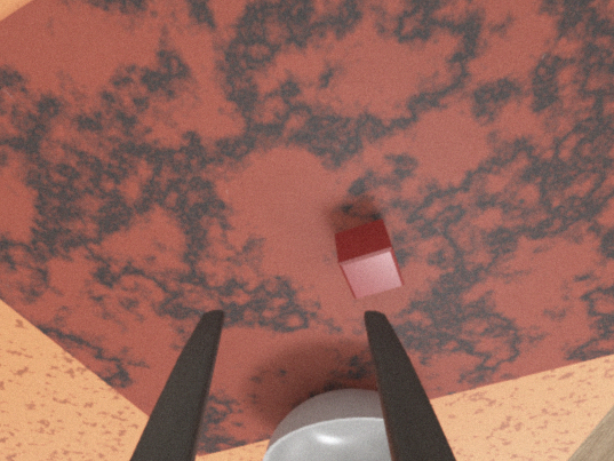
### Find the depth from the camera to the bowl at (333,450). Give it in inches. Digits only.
13.9

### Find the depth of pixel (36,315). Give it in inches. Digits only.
10.3

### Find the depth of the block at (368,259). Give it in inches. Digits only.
8.0

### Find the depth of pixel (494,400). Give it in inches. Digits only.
13.1

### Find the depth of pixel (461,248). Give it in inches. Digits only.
9.3

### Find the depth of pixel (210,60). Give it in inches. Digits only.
6.8

